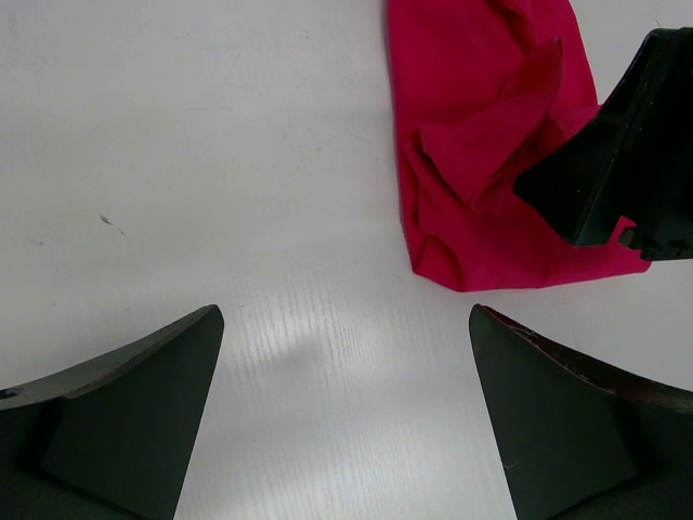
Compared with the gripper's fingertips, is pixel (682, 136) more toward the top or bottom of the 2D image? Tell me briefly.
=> Pixel (682, 136) is closer to the top edge than the gripper's fingertips.
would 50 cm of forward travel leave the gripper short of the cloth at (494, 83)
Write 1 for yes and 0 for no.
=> 0
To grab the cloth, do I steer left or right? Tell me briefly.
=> The cloth lies to the gripper's right.
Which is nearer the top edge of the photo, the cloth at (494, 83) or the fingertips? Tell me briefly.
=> The cloth at (494, 83) is closer to the top edge than the fingertips.
